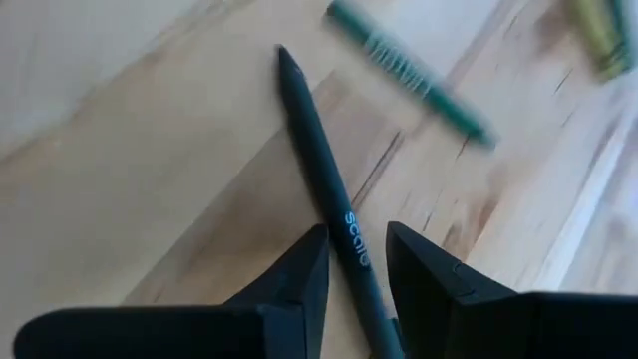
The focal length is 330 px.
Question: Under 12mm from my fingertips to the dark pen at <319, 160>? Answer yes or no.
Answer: No.

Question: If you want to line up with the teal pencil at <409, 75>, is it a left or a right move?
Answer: Right.

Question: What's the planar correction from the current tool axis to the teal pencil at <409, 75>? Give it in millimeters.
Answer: Right 25mm, then up 49mm.

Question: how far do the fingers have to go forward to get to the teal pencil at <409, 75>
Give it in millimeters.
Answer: 50mm.

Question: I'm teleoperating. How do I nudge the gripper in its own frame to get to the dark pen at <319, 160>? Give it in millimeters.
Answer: Left 13mm, then up 23mm, then forward 12mm.

